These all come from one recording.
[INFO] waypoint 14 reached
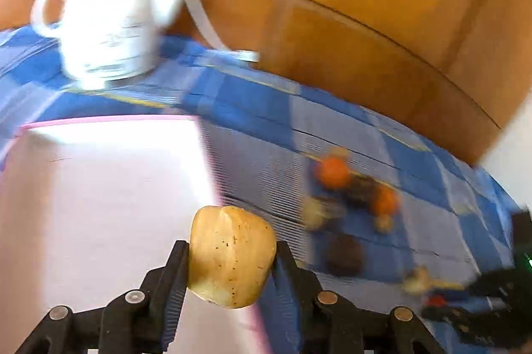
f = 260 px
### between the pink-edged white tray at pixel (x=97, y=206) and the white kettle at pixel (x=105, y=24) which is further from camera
the white kettle

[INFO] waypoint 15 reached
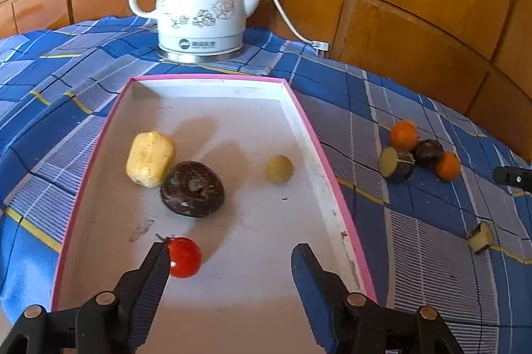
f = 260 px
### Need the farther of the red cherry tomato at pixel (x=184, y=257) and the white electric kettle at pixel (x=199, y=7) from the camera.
the white electric kettle

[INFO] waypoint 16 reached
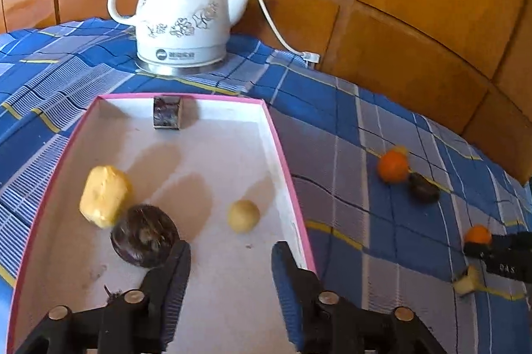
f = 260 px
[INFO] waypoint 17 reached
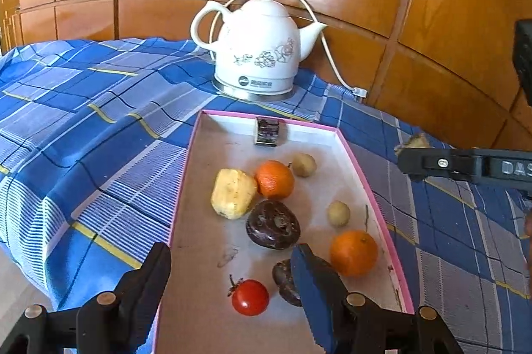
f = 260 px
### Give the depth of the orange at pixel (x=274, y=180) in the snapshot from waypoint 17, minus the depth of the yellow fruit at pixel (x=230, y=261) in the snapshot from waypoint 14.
134 millimetres

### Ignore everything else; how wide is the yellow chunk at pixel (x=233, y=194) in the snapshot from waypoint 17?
~37 millimetres

